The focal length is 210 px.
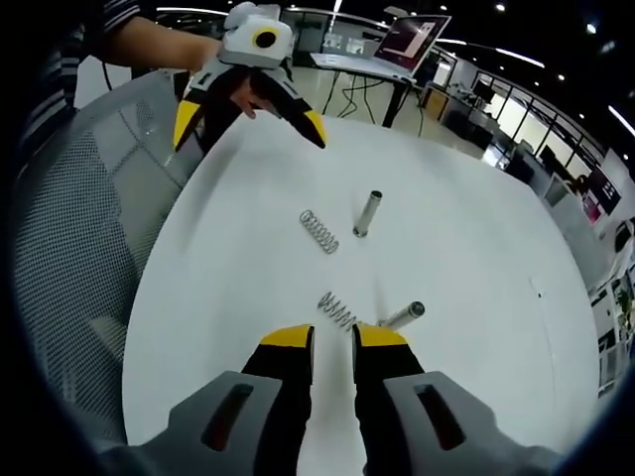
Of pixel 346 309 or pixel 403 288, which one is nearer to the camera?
pixel 346 309

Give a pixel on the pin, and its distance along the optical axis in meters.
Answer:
[401, 315], 0.132 meters

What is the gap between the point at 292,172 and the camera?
0.932 ft

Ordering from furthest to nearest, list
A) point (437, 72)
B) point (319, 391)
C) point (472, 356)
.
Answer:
point (437, 72)
point (472, 356)
point (319, 391)

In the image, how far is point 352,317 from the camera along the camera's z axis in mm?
168

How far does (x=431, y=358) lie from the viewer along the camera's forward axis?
0.150m

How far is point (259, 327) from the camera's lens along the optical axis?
5.86 inches

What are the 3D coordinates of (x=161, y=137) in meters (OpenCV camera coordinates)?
(-0.230, -0.137, 0.202)

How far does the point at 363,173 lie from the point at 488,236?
24.5 cm

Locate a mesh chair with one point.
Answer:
(79, 198)

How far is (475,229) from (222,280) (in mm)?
364

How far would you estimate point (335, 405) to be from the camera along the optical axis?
118 mm

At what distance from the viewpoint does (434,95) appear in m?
3.564

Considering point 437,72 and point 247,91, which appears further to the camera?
point 437,72

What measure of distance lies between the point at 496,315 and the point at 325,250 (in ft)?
0.771

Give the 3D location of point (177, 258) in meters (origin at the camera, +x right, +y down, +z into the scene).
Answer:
(-0.146, 0.023, 0.169)

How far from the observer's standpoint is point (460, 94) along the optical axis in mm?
3454

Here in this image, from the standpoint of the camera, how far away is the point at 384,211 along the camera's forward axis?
0.863ft

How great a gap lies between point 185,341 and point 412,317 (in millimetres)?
172
